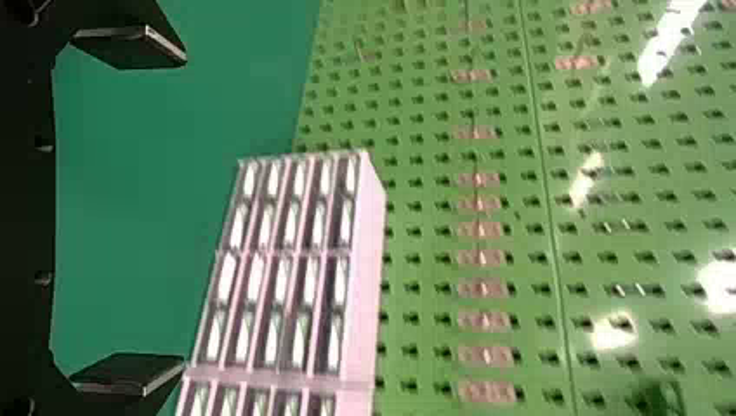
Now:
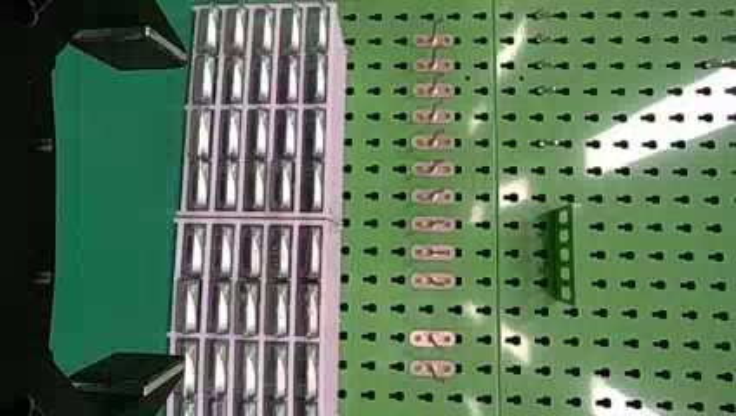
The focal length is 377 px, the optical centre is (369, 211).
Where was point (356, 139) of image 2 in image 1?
[394, 284]
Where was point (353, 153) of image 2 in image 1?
[388, 298]
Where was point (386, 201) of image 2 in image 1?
[427, 359]
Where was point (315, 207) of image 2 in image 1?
[330, 368]
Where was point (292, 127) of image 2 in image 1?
[313, 276]
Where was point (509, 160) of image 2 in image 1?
[580, 310]
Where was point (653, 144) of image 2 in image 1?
out of view
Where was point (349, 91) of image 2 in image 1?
[388, 232]
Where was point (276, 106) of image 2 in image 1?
[300, 253]
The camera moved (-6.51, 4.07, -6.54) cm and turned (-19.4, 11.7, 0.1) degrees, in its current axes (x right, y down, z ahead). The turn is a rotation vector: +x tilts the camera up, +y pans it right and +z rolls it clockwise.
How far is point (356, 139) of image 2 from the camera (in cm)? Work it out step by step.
In image 1: (394, 284)
Lens distortion: small
With the camera's turn undone = (394, 284) rotated by (19.4, -11.7, -0.1) degrees = (316, 155)
Parallax in x = 316 − 356 = -40 px
Pixels from centre = 316 − 369 = -53 px
Depth = (focal length × move right − pixels from centre × move ahead) / parallax = (377 × (-6.51) − (-53) × (-6.54)) / (-40) = (-2454.27 − 346.62) / (-40) = -2800.89 / (-40) = 70.0 cm
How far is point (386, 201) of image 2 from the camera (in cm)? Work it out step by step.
In image 1: (427, 359)
Lens distortion: small
With the camera's turn undone = (427, 359) rotated by (19.4, -11.7, -0.1) degrees = (348, 223)
Parallax in x = 348 − 386 = -38 px
Pixels from centre = 348 − 369 = -21 px
Depth = (focal length × move right − pixels from centre × move ahead) / parallax = (377 × (-6.51) − (-21) × (-6.54)) / (-38) = (-2454.27 − 137.34) / (-38) = -2591.61 / (-38) = 68.2 cm
